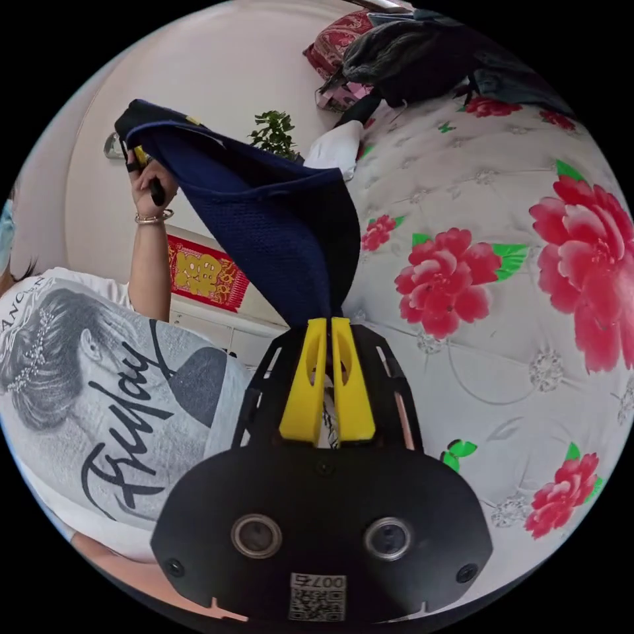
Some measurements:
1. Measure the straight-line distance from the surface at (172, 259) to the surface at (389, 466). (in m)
2.241m or so.
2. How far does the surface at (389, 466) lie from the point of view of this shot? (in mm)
The depth is 43mm.
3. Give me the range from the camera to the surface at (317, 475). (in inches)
Looks like 1.7in.
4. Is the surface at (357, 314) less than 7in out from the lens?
no
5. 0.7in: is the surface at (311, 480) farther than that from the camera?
yes
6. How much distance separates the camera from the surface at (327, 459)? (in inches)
I'd say 1.8in.
